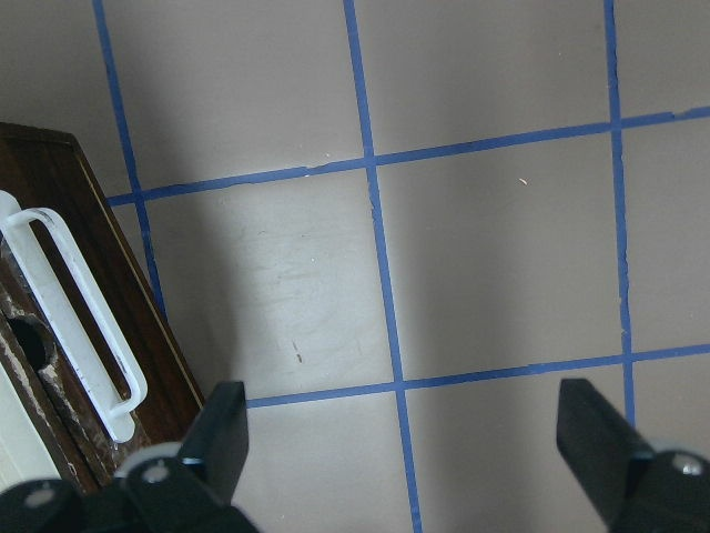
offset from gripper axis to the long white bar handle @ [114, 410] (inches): left by 8; down by 4
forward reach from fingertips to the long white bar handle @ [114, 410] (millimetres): 197
